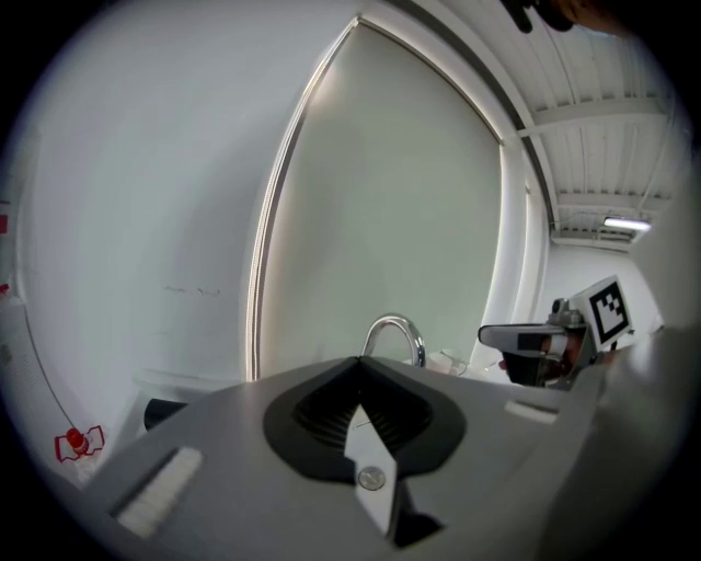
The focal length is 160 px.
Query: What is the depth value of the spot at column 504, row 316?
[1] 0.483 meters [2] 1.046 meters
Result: [2] 1.046 meters
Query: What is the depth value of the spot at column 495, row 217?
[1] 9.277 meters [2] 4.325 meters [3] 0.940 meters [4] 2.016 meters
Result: [3] 0.940 meters
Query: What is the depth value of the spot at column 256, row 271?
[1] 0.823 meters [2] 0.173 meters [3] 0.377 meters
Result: [3] 0.377 meters
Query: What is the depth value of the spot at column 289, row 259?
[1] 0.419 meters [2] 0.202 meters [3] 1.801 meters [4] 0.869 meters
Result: [1] 0.419 meters
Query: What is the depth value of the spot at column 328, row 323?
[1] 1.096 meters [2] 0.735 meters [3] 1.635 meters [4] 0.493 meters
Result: [4] 0.493 meters
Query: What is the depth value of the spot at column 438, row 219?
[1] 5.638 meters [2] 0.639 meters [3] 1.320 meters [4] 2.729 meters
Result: [2] 0.639 meters
